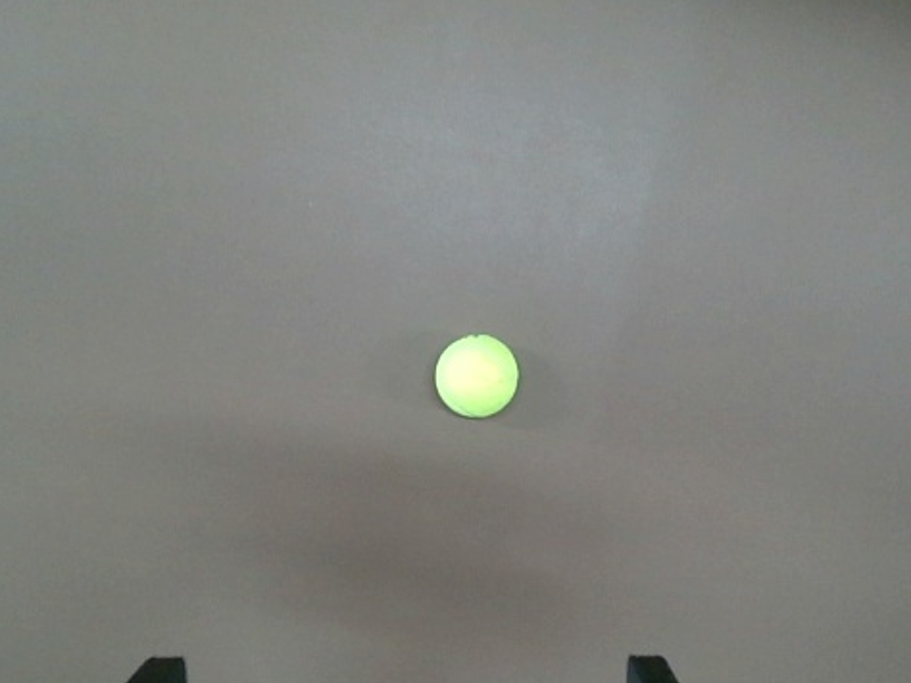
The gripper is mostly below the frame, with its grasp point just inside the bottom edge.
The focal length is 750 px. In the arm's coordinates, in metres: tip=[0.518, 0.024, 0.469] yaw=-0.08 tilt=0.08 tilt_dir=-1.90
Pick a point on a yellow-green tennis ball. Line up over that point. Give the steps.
Yellow-green tennis ball: at (475, 372)
Going straight down, the gripper lands at: (454, 380)
Gap right in the picture ≈ 0.017 m
Gap up in the picture ≈ 0.005 m
Picture right, in the arm's axes = (cos(yaw), sin(yaw)) = (cos(-0.08), sin(-0.08)) = (0.997, -0.080)
Picture up, in the arm's axes = (-sin(yaw), cos(yaw)) = (0.080, 0.997)
Move = gap right · picture right + gap up · picture up = 0.017 · (0.997, -0.080) + 0.005 · (0.080, 0.997) = (0.017, 0.004) m
Target = tip + move = (0.518, 0.024) + (0.017, 0.004) = (0.535, 0.028) m
Length of the move = √(0.017² + 0.004²) = 0.017 m
Lined up before the move (within 0.02 m)? 0.017 < 0.02, so yes
